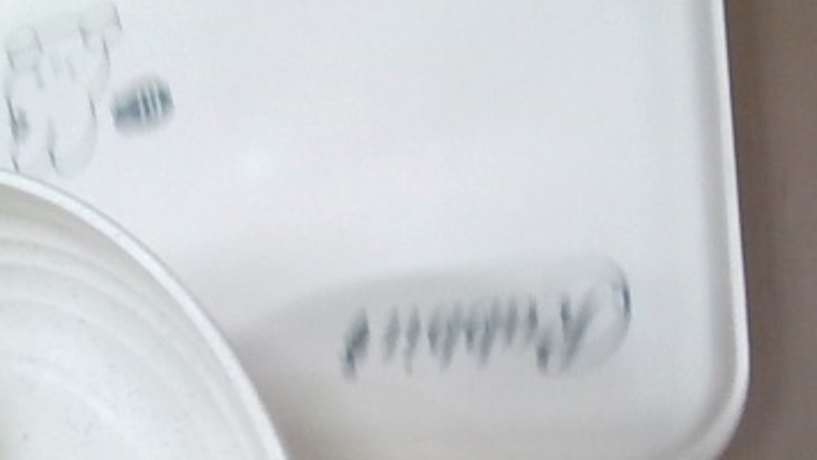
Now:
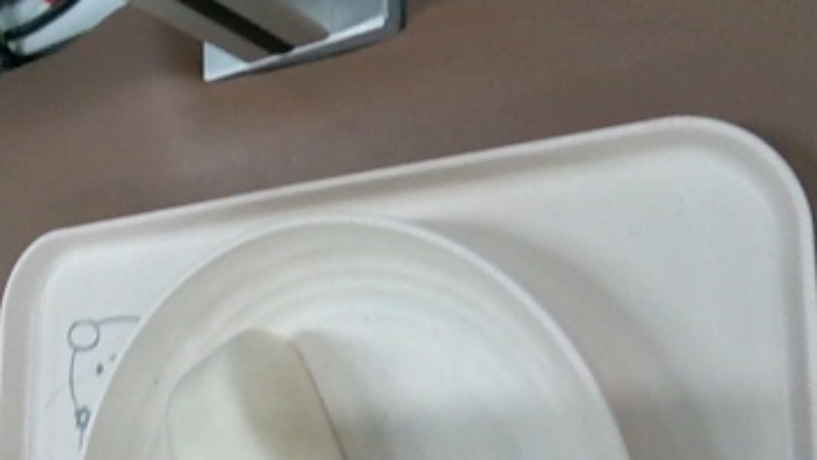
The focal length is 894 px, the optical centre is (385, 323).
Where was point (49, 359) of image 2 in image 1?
out of view
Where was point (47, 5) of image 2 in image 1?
out of view
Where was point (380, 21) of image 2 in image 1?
out of view
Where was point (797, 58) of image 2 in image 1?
out of view
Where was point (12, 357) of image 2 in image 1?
out of view
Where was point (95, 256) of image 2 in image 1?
out of view
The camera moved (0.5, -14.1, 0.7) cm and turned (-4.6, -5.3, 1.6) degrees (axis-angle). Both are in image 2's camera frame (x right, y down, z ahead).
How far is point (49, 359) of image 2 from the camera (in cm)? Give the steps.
In image 1: out of view, so can't triangulate
Estimated depth ~ 36.5 cm
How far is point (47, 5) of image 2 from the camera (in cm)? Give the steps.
In image 1: out of view, so can't triangulate
Estimated depth ~ 40.5 cm
